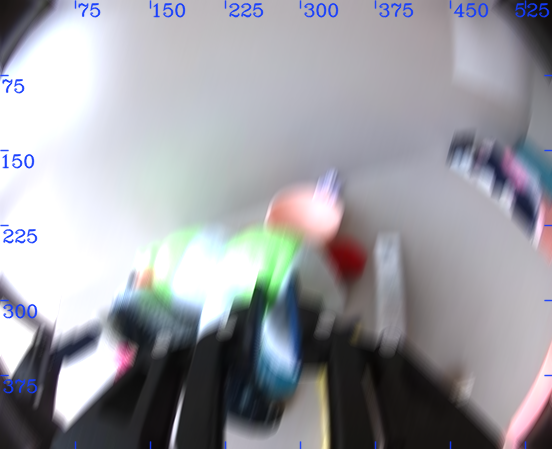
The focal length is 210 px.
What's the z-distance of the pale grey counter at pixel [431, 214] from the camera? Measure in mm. 264
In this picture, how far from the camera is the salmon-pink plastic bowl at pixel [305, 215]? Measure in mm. 269
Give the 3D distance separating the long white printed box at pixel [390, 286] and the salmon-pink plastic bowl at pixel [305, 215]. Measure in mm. 136
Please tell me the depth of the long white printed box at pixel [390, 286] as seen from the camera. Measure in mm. 190
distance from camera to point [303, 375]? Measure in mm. 162
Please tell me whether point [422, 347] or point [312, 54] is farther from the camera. point [312, 54]
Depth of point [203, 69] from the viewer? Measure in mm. 166
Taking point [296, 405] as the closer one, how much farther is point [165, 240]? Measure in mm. 150
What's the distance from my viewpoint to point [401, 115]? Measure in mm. 280
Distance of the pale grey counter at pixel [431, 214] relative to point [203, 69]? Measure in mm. 363
